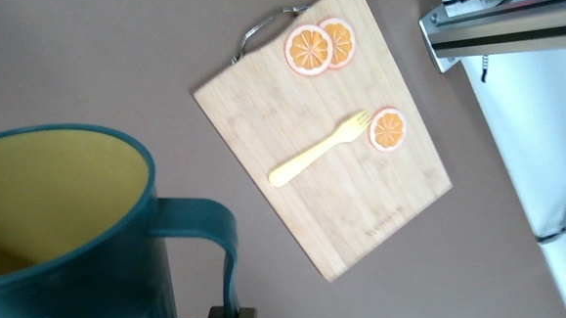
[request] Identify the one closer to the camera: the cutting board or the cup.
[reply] the cup
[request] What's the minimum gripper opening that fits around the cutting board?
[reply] about 24 centimetres
